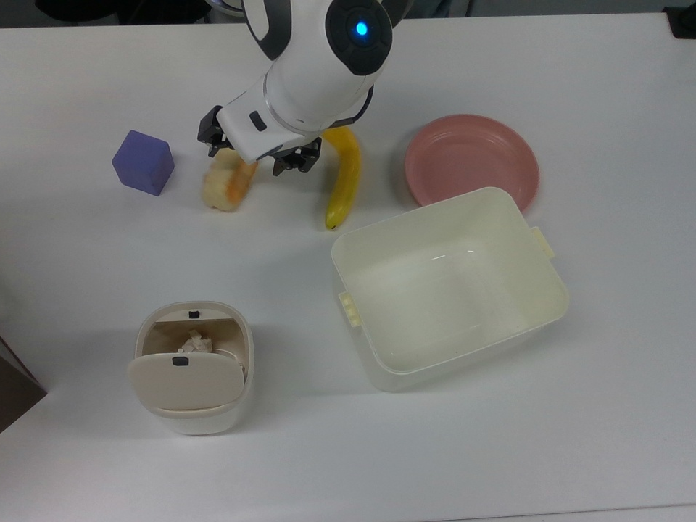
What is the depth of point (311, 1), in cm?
57.4
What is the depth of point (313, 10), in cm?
56.8
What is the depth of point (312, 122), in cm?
66.1
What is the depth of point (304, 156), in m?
0.816
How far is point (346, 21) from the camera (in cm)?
56.0
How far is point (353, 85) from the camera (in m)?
0.585
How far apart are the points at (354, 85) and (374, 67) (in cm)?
2.4
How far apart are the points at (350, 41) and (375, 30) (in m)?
0.029
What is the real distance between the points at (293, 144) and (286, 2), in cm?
15.7
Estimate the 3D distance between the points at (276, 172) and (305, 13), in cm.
32.4
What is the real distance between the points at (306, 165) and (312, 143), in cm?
3.9
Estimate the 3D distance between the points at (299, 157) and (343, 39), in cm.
30.3
